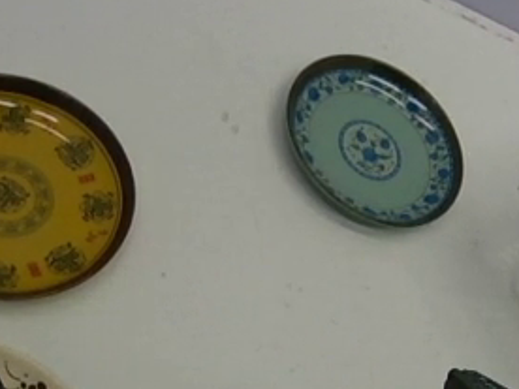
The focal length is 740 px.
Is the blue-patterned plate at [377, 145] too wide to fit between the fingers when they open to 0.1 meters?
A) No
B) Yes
B

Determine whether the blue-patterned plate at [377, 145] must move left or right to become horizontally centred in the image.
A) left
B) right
A

